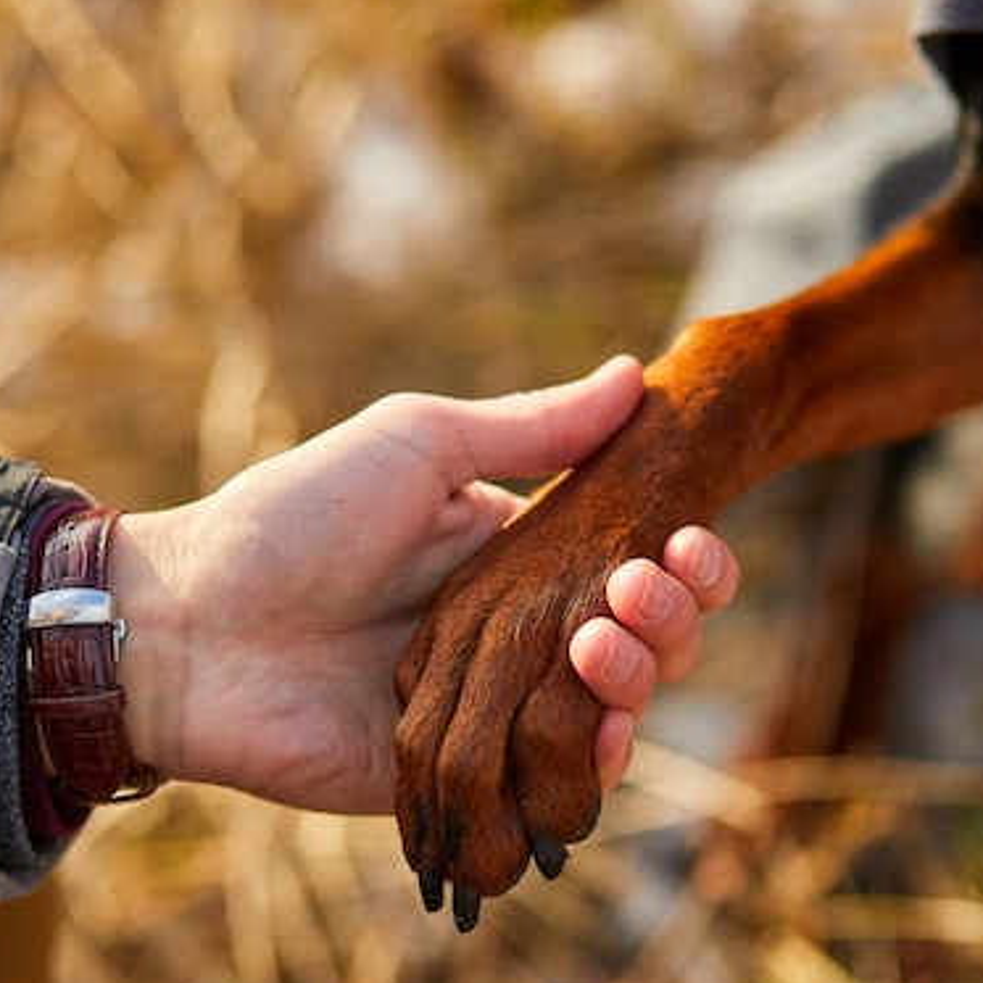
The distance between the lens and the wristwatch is 0.605 m.
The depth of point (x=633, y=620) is 0.583 m.
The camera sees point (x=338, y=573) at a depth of 0.630 m.
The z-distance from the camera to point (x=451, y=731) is 0.575 m.
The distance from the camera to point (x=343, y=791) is 0.647 m.
